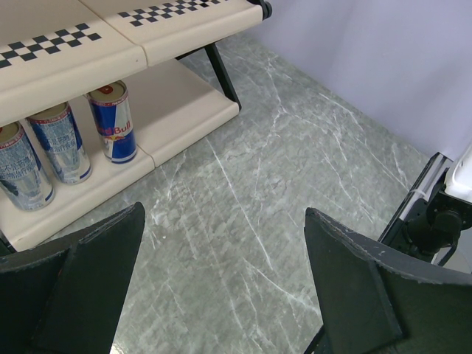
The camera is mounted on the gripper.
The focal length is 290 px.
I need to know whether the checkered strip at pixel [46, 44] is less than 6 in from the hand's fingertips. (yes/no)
no
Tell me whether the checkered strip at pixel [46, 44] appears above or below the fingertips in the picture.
above
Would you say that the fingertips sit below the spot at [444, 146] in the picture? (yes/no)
yes
